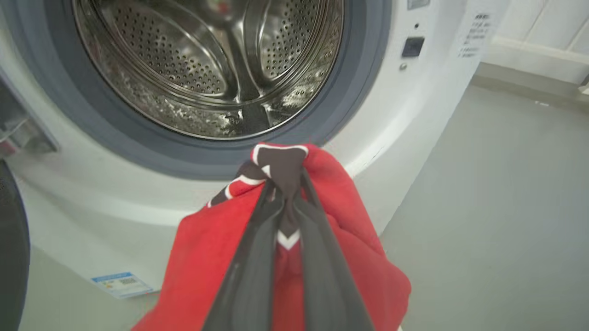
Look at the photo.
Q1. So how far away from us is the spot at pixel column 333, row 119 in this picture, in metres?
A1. 0.299 m

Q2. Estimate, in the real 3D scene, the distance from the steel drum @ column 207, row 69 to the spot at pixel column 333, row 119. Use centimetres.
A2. 44.4 cm

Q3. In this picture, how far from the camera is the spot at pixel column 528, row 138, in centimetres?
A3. 92.7 cm

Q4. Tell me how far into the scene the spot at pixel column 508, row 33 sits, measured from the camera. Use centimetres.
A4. 127.7 cm

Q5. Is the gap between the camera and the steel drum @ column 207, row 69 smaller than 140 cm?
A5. yep

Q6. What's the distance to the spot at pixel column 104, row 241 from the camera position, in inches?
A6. 12.5 in

